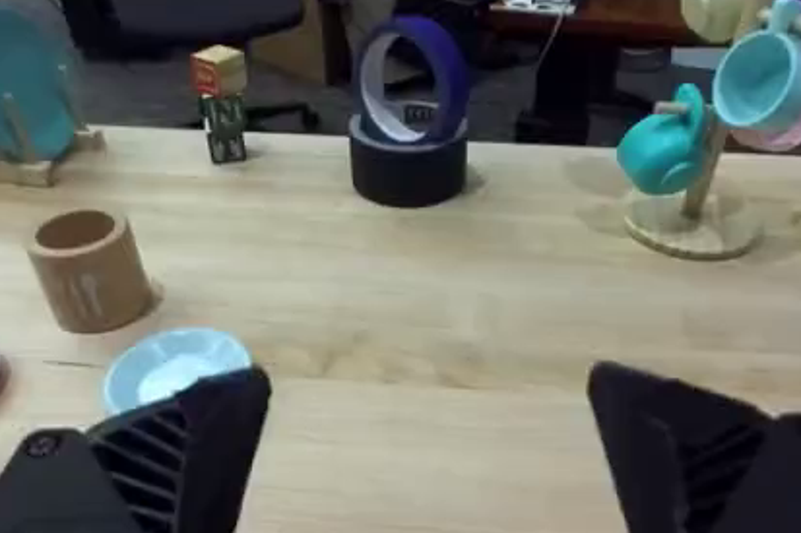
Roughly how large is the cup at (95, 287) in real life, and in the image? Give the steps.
Actual span: about 7.7 cm
Edges: (69, 213), (111, 329)
Span in pixels = sqrt((111 - 69)^2 + (329 - 213)^2) = 123 px
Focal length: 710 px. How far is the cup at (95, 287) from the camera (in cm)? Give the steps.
Distance from the camera = focal length * actual span / span in pixels = 710 * 7.7 / 123 = 44.4 cm
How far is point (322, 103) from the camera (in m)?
2.982
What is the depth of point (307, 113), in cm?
274.9
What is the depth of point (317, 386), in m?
0.403
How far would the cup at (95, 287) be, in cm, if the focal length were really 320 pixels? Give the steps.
Distance from the camera = focal length * actual span / span in pixels = 320 * 7.7 / 123 = 20.0 cm
